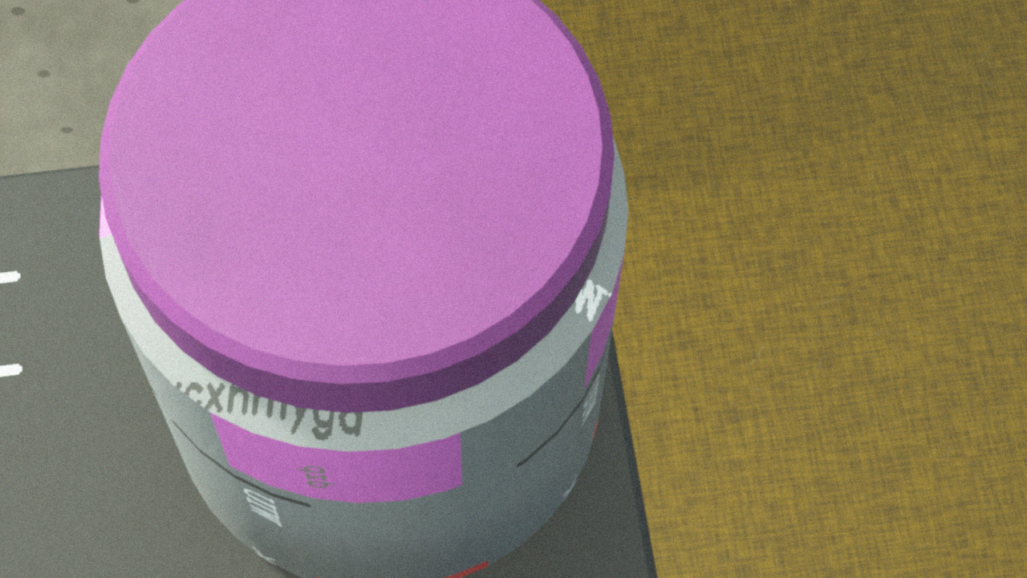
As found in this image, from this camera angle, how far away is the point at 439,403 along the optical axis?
0.264 metres

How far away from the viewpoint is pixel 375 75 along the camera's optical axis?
0.270 m

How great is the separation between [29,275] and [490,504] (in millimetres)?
123

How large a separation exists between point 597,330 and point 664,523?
769mm

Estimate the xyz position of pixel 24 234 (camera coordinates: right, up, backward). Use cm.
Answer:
(-10.3, 1.1, -37.0)

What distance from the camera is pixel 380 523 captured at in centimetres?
29.5

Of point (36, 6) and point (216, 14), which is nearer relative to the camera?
point (216, 14)

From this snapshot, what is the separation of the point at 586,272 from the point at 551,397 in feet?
0.077

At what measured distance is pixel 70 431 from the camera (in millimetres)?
351

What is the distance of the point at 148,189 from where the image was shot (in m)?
0.261

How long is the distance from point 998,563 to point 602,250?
2.667ft

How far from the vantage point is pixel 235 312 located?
9.93 inches

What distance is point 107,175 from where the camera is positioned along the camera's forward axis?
0.262 metres

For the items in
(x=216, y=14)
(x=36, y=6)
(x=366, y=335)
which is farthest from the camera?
(x=36, y=6)

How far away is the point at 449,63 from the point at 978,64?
3.175 feet

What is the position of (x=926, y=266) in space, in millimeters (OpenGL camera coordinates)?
(261, 14, -1110)

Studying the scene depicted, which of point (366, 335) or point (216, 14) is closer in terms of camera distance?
point (366, 335)

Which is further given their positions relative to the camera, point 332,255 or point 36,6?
point 36,6

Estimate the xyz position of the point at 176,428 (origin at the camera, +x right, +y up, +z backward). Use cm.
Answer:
(-5.7, -2.4, -29.9)

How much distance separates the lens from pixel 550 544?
34.2 cm

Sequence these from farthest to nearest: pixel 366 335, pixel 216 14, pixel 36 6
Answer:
pixel 36 6, pixel 216 14, pixel 366 335

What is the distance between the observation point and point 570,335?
27.1 cm

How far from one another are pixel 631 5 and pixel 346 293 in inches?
38.00
